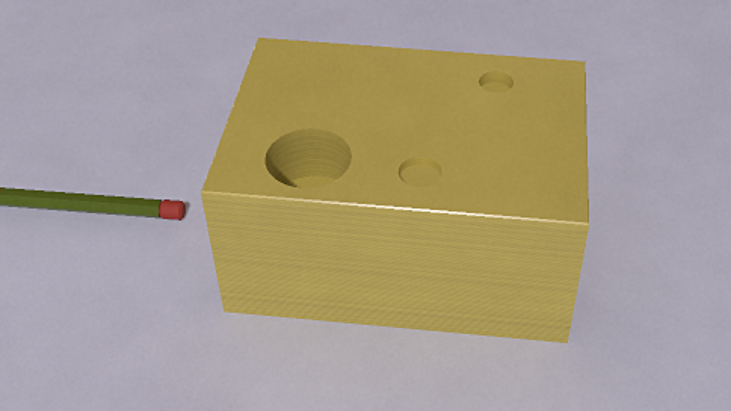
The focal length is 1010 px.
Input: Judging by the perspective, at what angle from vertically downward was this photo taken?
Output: around 44 degrees
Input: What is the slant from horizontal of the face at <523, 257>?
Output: around 90 degrees
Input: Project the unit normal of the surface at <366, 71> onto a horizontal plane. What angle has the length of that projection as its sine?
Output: around 0 degrees
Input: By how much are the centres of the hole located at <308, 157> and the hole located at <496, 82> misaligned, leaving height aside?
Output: around 8 centimetres
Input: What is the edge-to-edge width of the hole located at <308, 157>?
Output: around 3 centimetres
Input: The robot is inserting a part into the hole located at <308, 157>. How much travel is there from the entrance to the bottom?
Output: around 2 centimetres
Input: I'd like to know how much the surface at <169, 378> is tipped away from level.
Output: around 0 degrees
